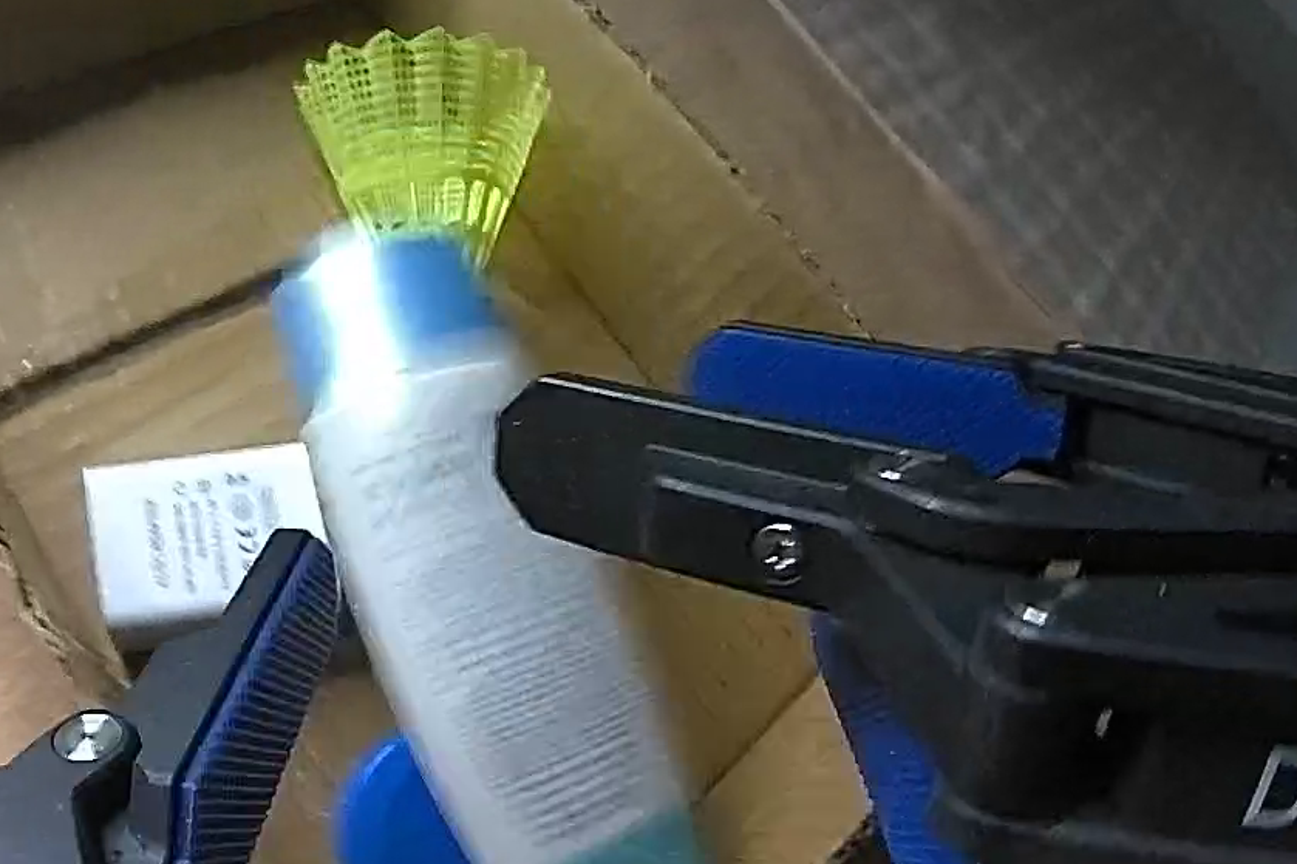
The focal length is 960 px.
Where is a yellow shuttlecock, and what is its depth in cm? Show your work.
Position in the image: (427, 125)
Endpoints: (296, 85), (523, 168)
Size in the image = √((523 − 296)² + (168 − 85)²) = 242 px
Actual size ≈ 5.7 cm
Depth = focal length × actual size ÷ size in the image = 960 × 5.7 ÷ 242 = 22.6 cm
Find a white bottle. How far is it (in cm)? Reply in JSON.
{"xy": [495, 634], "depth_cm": 15.8}
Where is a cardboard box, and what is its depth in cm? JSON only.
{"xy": [91, 173], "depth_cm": 21.6}
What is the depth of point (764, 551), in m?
0.086
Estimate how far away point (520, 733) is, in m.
0.149
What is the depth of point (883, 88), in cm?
39.3
